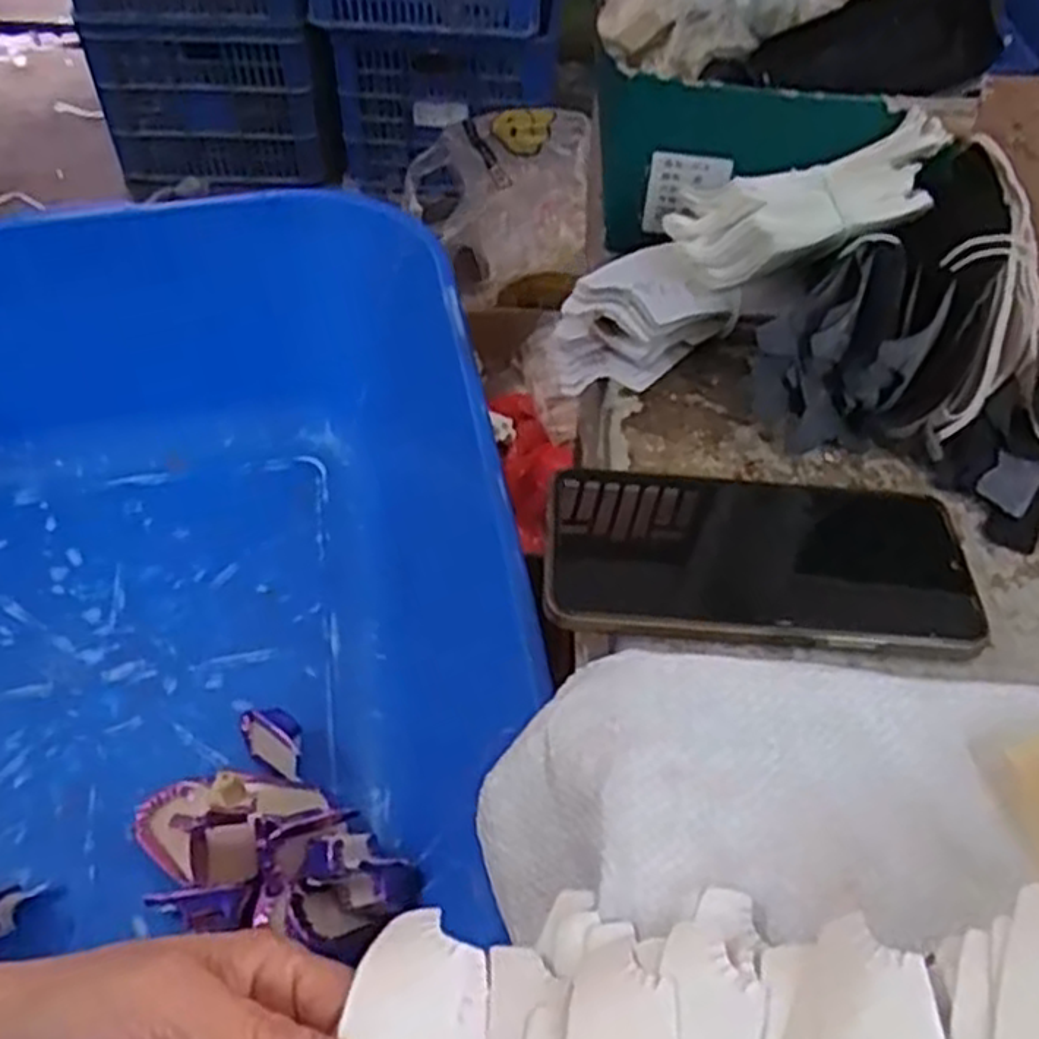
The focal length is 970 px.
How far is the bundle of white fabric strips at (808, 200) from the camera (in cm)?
44.0
